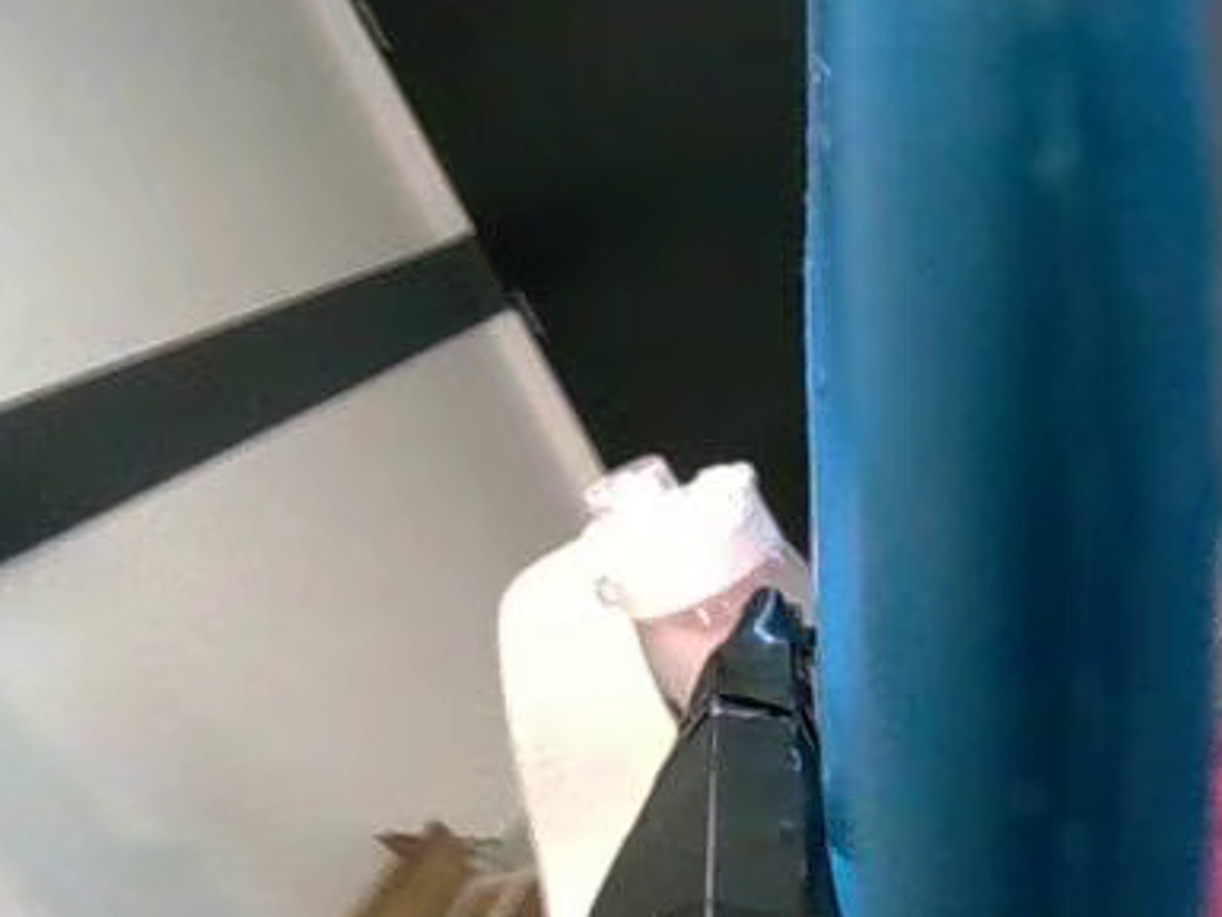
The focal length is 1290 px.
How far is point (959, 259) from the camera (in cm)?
4.5
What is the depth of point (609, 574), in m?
0.497
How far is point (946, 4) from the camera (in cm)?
4.4
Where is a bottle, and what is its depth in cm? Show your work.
Pixel: (676, 597)
Edge pixels: (620, 608), (770, 517)
Apparent size = √((770 - 620)² + (608 - 517)²) = 175 px
True size ≈ 6.8 cm
Depth = focal length · true size / apparent size = 1290 · 6.8 / 175 = 50.1 cm
